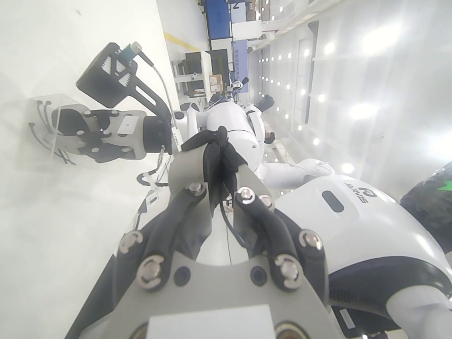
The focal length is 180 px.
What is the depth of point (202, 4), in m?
5.119
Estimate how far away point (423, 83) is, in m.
3.212
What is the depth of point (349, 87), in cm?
457.3
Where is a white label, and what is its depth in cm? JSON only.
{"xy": [241, 334], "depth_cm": 4.6}
